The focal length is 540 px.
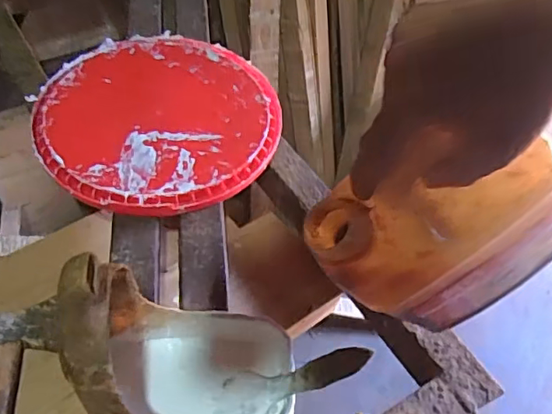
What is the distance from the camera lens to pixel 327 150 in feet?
4.929

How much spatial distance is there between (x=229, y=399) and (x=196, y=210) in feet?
0.728

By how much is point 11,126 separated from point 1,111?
4.6 cm

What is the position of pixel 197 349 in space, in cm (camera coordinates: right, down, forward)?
(-6.7, 12.2, 45.5)

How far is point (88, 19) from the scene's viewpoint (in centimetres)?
112.8

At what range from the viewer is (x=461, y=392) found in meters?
0.530

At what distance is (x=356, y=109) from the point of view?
4.950 ft

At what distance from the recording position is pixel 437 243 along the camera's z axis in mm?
348

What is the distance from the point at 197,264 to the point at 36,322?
0.168 metres

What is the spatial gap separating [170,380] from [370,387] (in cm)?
101.2

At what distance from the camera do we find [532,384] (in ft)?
4.627

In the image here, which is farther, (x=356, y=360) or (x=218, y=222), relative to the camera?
(x=218, y=222)

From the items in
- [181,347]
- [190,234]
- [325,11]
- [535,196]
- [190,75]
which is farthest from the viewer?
[325,11]

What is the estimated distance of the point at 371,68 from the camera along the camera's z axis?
147.7 cm

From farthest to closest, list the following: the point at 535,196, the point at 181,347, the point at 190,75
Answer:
the point at 190,75 → the point at 181,347 → the point at 535,196

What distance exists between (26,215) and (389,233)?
3.993 ft

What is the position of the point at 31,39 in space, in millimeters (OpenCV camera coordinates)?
(-515, -353, 1107)

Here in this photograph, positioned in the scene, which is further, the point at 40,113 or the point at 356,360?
the point at 40,113

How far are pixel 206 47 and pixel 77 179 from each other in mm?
270

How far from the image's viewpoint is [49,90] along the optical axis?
0.656 meters

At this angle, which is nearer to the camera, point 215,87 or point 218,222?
point 218,222

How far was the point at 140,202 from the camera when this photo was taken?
0.557 m

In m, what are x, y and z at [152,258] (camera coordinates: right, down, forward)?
(-0.125, 0.052, 0.538)
